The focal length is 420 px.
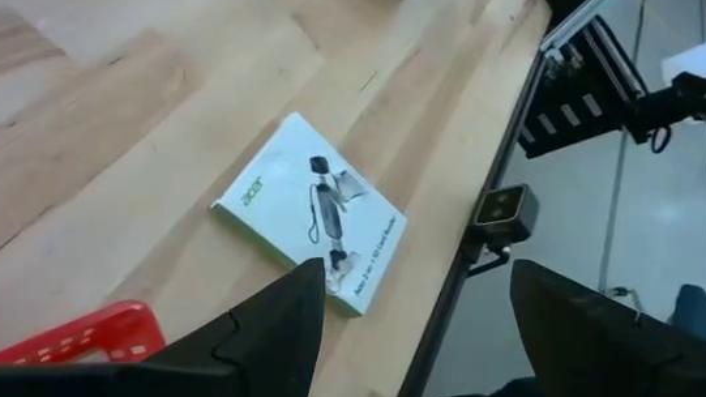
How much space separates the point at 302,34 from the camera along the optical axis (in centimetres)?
35.9

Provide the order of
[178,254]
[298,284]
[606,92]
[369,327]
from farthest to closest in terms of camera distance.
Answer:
[606,92] → [369,327] → [178,254] → [298,284]

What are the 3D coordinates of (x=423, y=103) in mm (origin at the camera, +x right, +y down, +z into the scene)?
(74, -98, 438)

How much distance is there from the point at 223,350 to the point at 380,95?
36.6cm

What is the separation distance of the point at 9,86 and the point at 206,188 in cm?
10.6

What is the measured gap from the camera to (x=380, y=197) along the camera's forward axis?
0.346m

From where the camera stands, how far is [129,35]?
0.263 m

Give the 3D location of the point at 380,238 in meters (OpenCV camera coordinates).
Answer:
(0.022, 0.031, 0.334)

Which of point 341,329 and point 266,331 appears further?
point 341,329

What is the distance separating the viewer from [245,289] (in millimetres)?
276

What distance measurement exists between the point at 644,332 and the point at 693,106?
2.373ft

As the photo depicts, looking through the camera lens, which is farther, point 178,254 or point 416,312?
point 416,312

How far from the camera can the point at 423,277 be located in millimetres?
375

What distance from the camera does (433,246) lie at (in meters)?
0.394

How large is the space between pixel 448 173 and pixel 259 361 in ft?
1.275

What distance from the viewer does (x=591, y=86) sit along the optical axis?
0.684 m

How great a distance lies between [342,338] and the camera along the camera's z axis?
0.310 m

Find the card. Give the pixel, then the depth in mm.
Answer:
(309,210), 300 mm
